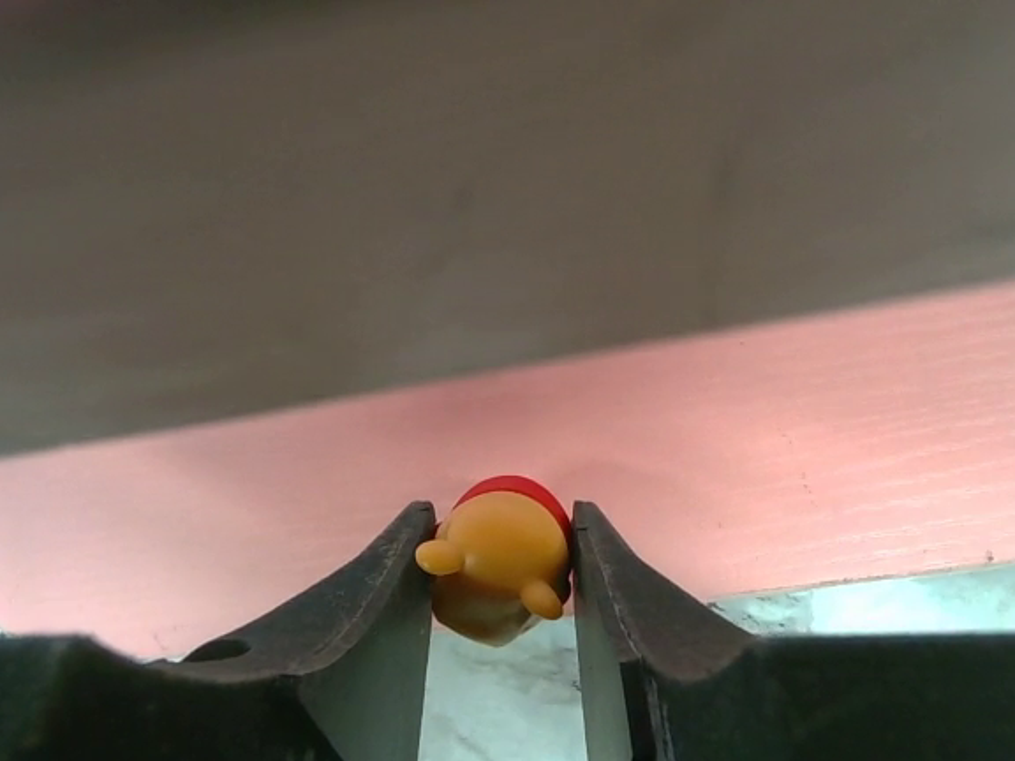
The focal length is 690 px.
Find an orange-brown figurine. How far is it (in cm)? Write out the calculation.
Position in the image: (499, 564)
Opposite edges: (467, 494), (530, 626)
Size in pixels = √((530 − 467)² + (626 − 494)²) = 146 px
Real size ≈ 2.8 cm
Distance = focal length × real size ÷ size in pixels = 690 × 2.8 ÷ 146 = 13.2 cm
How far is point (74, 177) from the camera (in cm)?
24.5
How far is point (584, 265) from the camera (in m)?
0.192
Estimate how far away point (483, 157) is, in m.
0.210
